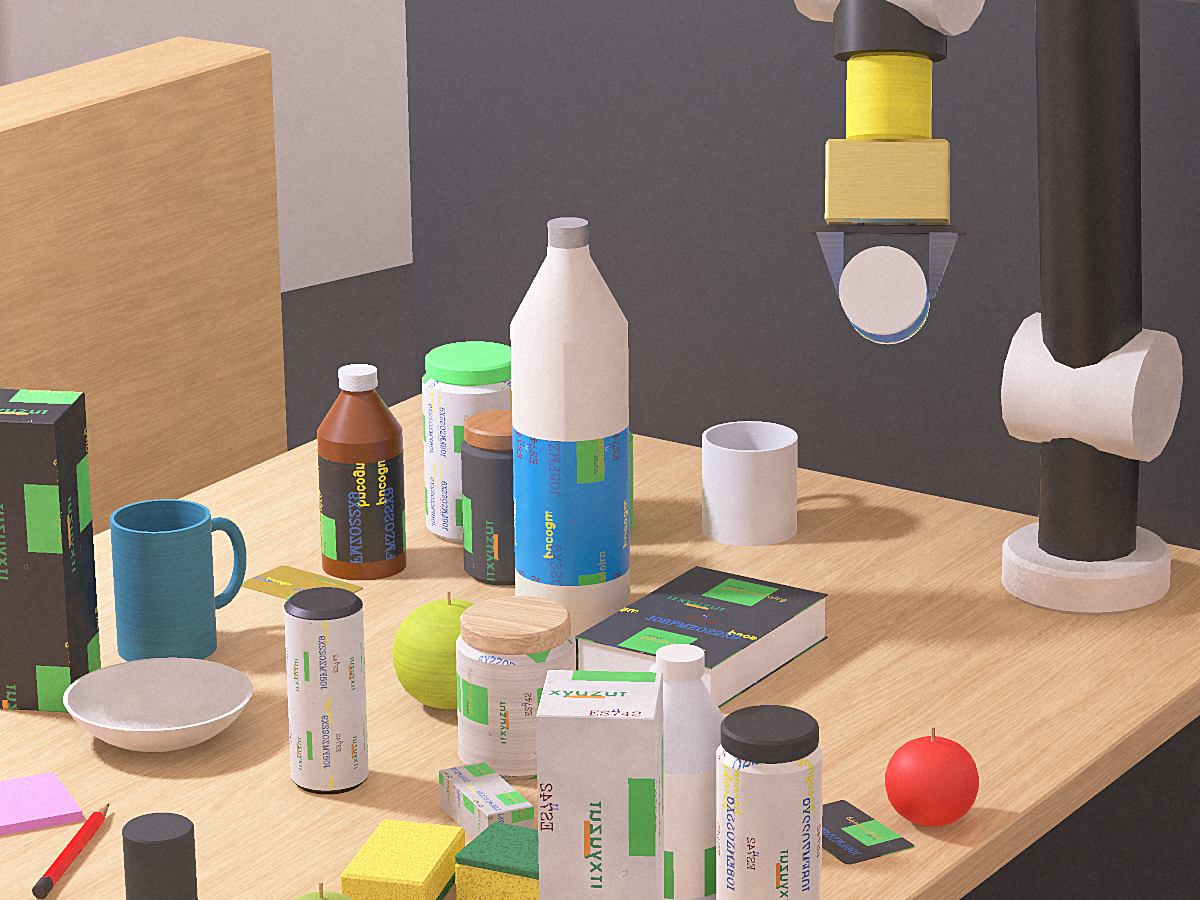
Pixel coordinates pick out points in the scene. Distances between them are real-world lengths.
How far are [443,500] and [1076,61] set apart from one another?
0.642m

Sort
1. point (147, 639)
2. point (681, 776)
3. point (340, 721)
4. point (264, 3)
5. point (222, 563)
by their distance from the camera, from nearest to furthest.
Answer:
point (681, 776) < point (340, 721) < point (147, 639) < point (222, 563) < point (264, 3)

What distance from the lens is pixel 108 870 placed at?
2326mm

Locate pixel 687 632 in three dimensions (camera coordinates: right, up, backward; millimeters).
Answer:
(64, -133, -2614)

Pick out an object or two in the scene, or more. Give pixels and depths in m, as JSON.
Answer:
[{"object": "jar", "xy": [769, 805], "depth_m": 2.170}, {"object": "card", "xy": [292, 582], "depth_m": 2.815}]

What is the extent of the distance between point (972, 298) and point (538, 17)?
0.468 metres

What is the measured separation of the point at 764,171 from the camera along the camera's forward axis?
3.001 meters

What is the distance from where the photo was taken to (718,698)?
2.569m

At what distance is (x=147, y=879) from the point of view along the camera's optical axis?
217.4cm

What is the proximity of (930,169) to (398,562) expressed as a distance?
655 mm

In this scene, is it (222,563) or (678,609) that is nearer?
(678,609)

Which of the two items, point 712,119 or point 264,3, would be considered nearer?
point 712,119

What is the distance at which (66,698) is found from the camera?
2.518 meters

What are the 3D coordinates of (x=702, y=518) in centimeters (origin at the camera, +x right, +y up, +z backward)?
(8.3, -5.6, -291.4)

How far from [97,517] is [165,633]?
4.068ft

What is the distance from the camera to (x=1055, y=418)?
2709mm

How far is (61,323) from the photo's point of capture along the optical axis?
3.762 metres

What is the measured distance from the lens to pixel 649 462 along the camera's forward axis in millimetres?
3082
